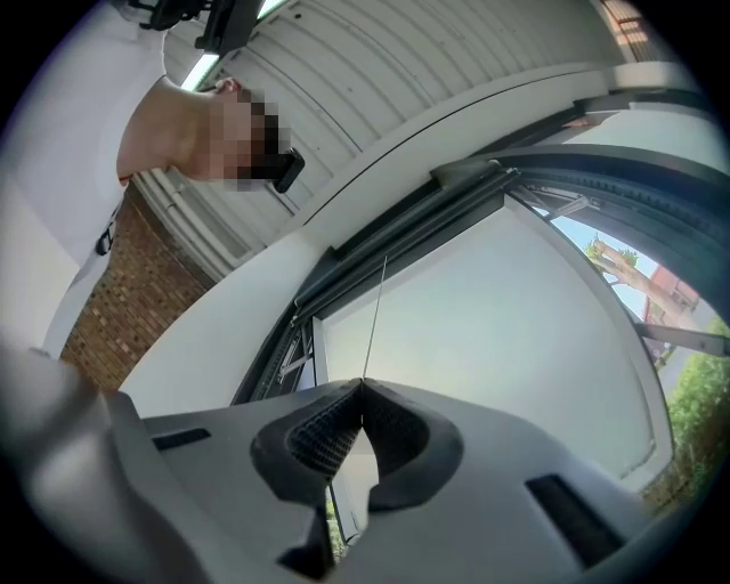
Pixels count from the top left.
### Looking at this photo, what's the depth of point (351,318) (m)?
0.591 m

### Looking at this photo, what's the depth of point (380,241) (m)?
0.501 m

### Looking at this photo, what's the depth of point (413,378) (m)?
0.386 m

